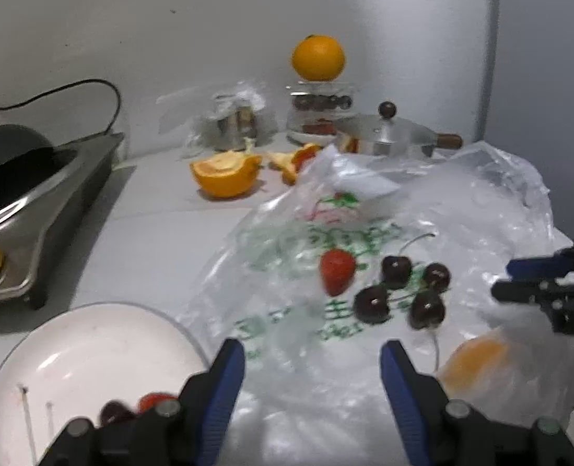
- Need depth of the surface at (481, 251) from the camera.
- 27.9 centimeters from the camera.
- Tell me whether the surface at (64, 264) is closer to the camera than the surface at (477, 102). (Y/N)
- Y
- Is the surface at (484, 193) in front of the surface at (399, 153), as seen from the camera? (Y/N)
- Y
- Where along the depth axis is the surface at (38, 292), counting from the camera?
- Maybe 24.4 centimeters.
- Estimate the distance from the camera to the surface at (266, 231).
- Depth: 26.7 centimeters.
